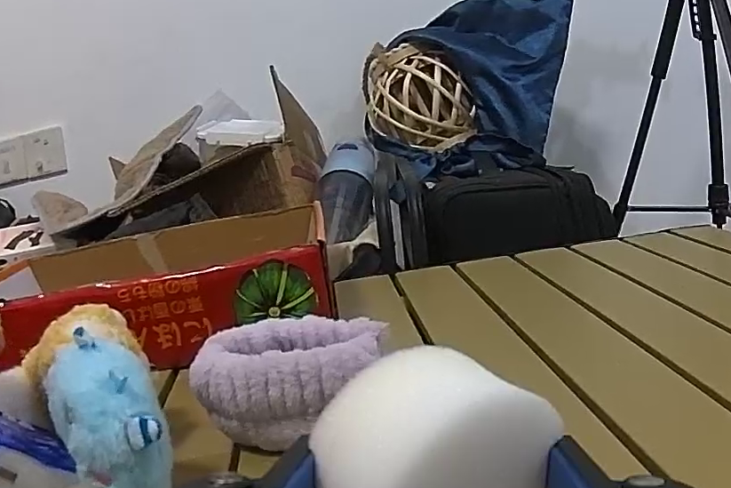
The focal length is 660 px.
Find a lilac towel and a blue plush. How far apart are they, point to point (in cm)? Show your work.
Lilac towel: at (266, 377), depth ≈ 28.4 cm
Blue plush: at (103, 401), depth ≈ 22.4 cm
Offset across the image ≈ 5.0 cm
Depth offset = 28.4 - 22.4 = 6.0 cm
Straight-line distance = √(offset across the image² + depth offset²) = √(5.0² + 6.0²) = 7.8 cm
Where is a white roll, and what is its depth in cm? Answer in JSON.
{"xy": [428, 450], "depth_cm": 11.6}
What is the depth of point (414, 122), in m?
1.031
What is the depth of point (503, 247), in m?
0.850
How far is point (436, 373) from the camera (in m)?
0.129
